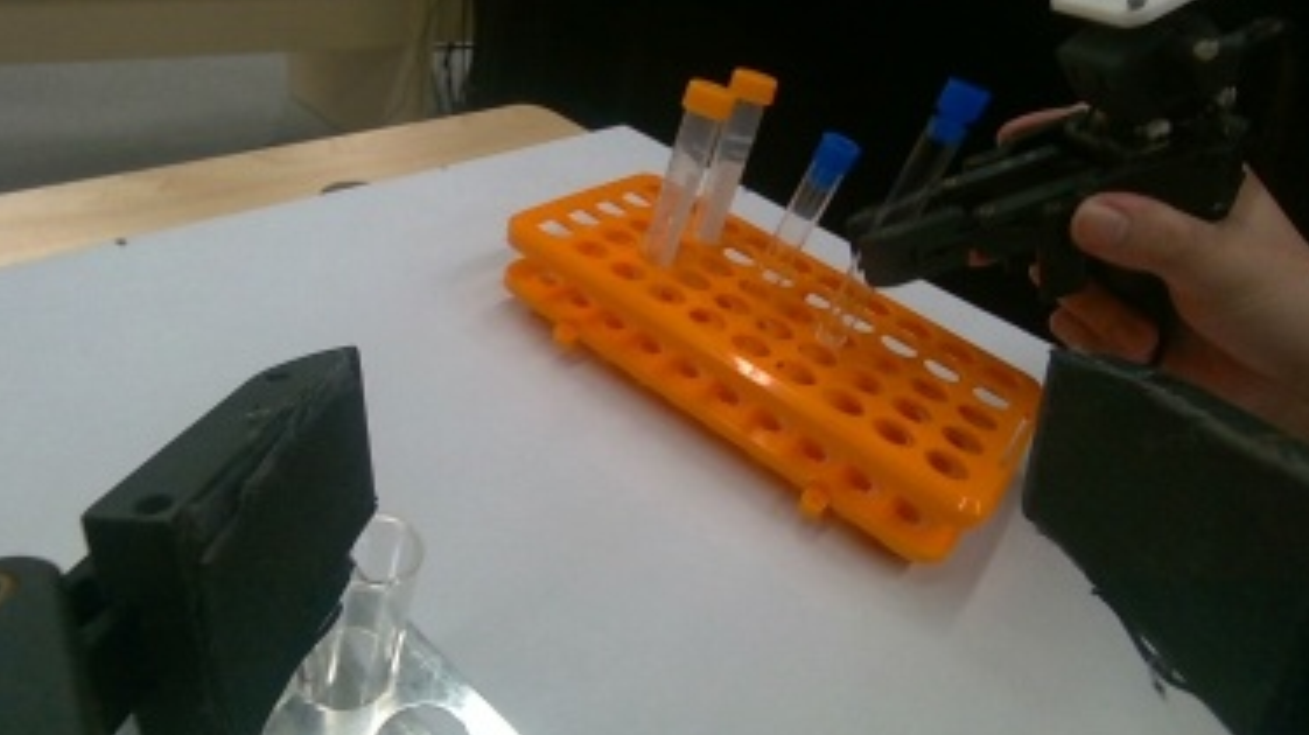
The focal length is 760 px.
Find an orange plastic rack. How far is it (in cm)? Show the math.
Pixel: (890, 418)
Edge pixels: (511, 221), (1002, 489)
Size in the image = √((1002 − 511)² + (489 − 221)²) = 559 px
Real size ≈ 23.9 cm
Distance = focal length × real size ÷ size in the image = 760 × 23.9 ÷ 559 = 32.5 cm
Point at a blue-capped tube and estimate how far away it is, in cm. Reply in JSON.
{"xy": [834, 159], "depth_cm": 31.4}
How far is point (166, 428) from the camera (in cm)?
27.9
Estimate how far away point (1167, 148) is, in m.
0.27
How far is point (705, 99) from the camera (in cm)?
32.1
